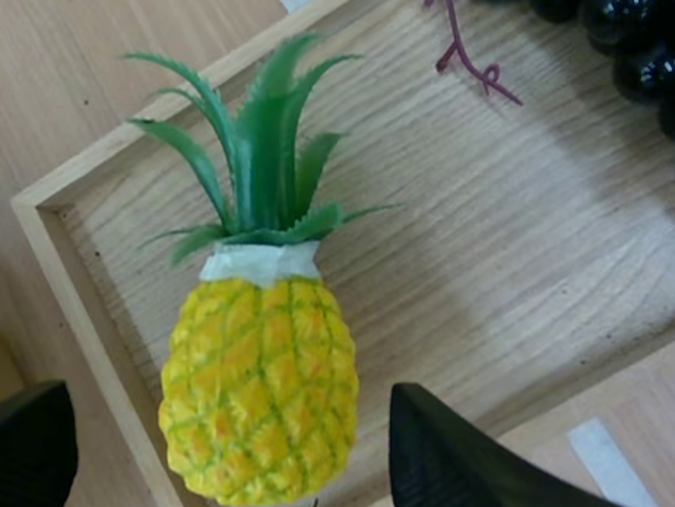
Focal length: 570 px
Question: Tell me the distance from the camera to the pineapple near (260, 386). Answer in millimeters.
Answer: approx. 141 mm

Question: What depth does the camera see pixel (626, 266) at in millimeters?
Answer: approx. 187 mm

Question: Estimate the distance that separates pixel (494, 130) and the pineapple near (260, 386). Answer in millimeters.
Answer: approx. 118 mm

Question: i need the depth for pixel (516, 367)
Answer in millimeters.
Answer: approx. 189 mm

Question: Along the viewing direction, how far away is pixel (494, 130) in millimeters?
Answer: approx. 196 mm

Question: i need the depth for pixel (136, 376)
Answer in millimeters.
Answer: approx. 200 mm

Question: Find the depth of pixel (656, 425). Answer in millimeters.
Answer: approx. 189 mm

